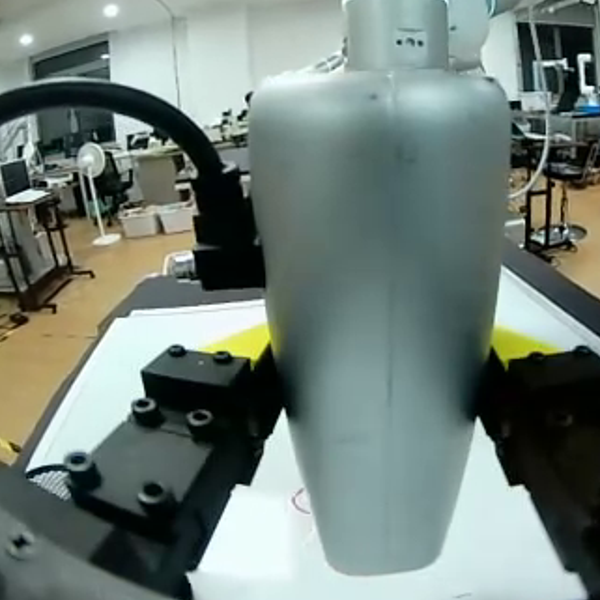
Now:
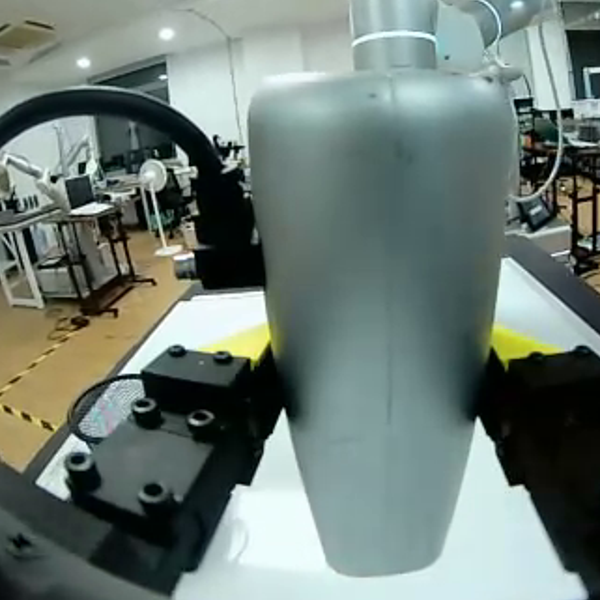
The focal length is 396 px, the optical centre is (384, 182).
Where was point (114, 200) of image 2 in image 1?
[51, 187]
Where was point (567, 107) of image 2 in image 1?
[514, 99]
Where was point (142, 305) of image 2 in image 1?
[81, 300]
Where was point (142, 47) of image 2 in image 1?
[86, 24]
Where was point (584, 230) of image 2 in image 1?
[535, 224]
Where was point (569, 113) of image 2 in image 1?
[516, 104]
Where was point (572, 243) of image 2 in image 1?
[526, 237]
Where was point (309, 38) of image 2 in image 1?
[256, 20]
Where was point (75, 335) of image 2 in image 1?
[14, 333]
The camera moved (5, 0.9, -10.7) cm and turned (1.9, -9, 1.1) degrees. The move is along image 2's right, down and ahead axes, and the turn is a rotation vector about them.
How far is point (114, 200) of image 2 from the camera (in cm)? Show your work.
In image 1: (51, 187)
Lens distortion: too large to triangulate
Depth by eye ≈ 245.3 cm
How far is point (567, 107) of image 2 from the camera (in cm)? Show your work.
In image 1: (514, 99)
Lens distortion: too large to triangulate
Depth by eye ≈ 499.5 cm
